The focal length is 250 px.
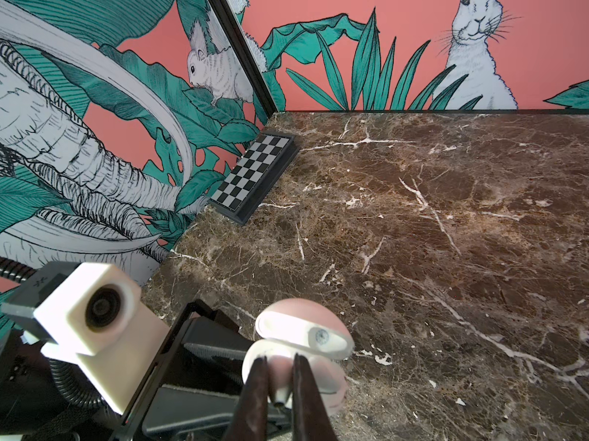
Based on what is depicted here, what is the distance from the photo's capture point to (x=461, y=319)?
329mm

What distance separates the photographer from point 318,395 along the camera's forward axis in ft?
0.230

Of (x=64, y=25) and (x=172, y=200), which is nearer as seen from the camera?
(x=64, y=25)

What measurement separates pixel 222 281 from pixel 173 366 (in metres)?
0.378

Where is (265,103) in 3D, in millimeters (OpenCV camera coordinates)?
(-98, -361, 821)

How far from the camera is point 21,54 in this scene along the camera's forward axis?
0.398 meters

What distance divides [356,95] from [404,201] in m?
0.328

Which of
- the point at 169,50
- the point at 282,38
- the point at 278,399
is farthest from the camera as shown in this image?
the point at 282,38

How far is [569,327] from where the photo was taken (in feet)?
0.957

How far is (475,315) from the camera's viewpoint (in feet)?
1.075

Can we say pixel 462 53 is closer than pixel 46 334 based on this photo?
No

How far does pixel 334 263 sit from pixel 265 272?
5.37 inches

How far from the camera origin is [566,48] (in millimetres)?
410

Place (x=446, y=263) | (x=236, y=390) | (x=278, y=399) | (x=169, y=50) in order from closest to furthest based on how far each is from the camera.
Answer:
(x=278, y=399)
(x=236, y=390)
(x=446, y=263)
(x=169, y=50)

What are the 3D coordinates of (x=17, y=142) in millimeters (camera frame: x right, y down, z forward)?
(-499, -133, 413)

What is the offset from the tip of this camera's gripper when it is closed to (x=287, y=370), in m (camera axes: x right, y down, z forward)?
(0.005, 0.006, 0.010)

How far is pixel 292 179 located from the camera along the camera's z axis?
1.977 feet

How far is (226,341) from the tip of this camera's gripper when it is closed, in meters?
0.069

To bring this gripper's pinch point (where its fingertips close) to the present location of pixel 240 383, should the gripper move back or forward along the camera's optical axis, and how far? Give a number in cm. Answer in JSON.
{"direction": "forward", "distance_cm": 7.8}

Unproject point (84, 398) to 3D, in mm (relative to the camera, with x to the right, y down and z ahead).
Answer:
(-140, 111, 151)

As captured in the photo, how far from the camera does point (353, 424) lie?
309 mm

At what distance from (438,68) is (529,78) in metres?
0.139

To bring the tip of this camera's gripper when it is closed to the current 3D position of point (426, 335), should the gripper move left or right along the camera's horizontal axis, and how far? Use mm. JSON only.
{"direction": "right", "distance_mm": 180}

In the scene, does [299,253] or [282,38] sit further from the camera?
[282,38]

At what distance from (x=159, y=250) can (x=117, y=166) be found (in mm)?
232

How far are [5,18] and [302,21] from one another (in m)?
0.537

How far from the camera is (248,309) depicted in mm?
453
